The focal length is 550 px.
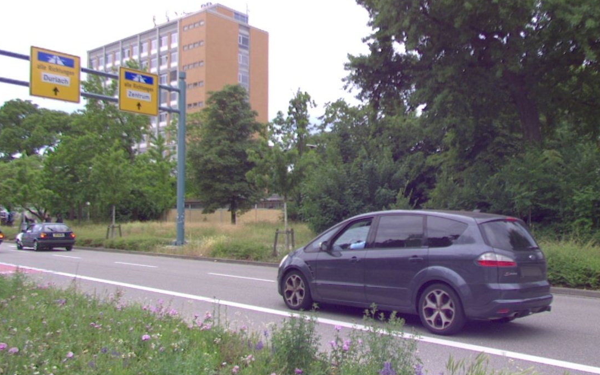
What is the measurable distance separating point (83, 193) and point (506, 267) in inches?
2049

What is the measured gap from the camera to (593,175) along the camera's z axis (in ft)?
59.2

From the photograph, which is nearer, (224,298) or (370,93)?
(224,298)

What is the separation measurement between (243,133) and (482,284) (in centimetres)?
3797

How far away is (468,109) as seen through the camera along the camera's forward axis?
23891 mm

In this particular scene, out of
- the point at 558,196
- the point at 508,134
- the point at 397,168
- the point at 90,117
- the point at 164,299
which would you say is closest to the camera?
the point at 164,299

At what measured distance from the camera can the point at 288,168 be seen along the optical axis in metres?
19.2

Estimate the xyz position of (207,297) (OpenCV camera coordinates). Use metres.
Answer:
(-1.74, 2.04, 10.77)

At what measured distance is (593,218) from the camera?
17.6 meters

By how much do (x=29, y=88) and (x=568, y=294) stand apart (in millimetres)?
20014

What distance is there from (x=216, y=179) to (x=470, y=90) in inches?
1043

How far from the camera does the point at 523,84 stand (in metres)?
22.1

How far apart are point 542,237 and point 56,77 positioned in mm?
19767

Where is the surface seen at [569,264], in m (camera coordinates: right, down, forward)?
(3.05, 0.84, 5.91)

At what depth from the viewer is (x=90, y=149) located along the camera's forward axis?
5232 cm

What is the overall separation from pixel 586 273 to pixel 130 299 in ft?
25.5

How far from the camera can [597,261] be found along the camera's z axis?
20.1 ft

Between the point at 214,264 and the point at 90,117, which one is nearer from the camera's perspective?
the point at 214,264

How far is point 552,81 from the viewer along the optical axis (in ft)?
67.8

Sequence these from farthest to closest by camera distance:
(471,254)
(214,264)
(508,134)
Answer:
(508,134)
(214,264)
(471,254)

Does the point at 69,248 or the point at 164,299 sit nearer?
the point at 164,299

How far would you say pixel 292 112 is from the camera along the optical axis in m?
44.8

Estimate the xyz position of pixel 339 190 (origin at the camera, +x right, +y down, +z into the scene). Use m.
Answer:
(2.27, 0.15, 30.68)
